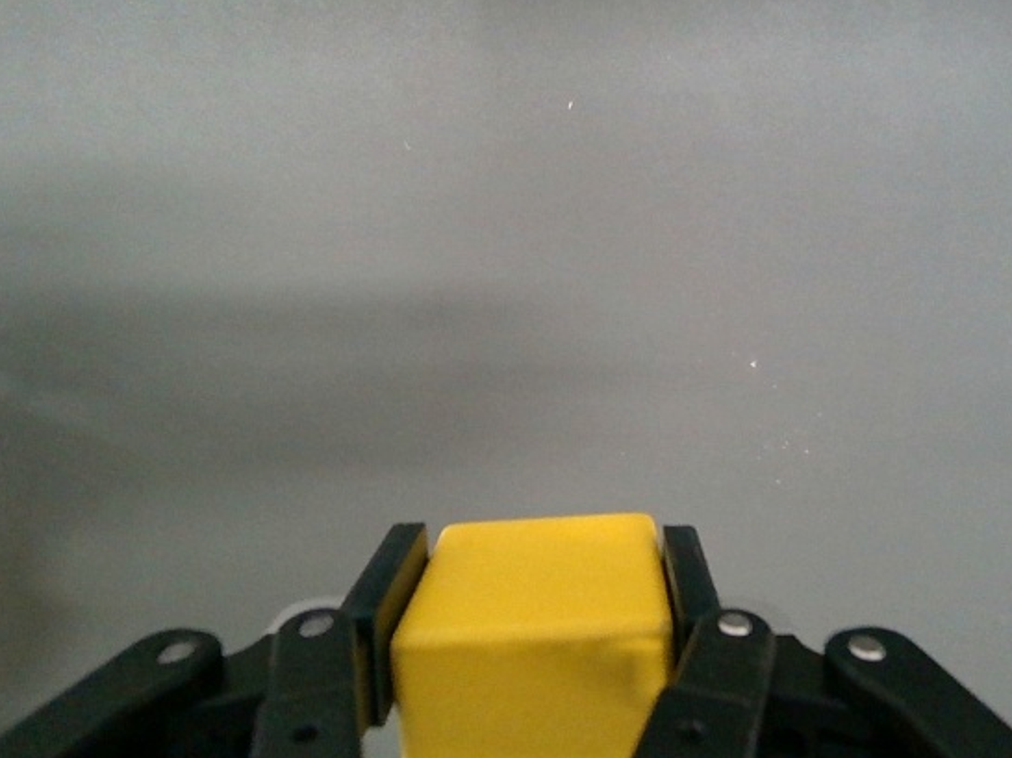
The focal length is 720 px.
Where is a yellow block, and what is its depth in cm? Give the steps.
Location: (531, 649)
Edges: (391, 649), (670, 633)
Apparent span = sqrt((670 - 391)^2 + (649 - 633)^2) = 279 px
Real span: about 4.8 cm
Distance = focal length * real span / apparent span = 720 * 4.8 / 279 = 12.4 cm
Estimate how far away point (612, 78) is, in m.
0.496
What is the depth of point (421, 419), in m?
0.575
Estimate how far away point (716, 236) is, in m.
0.523
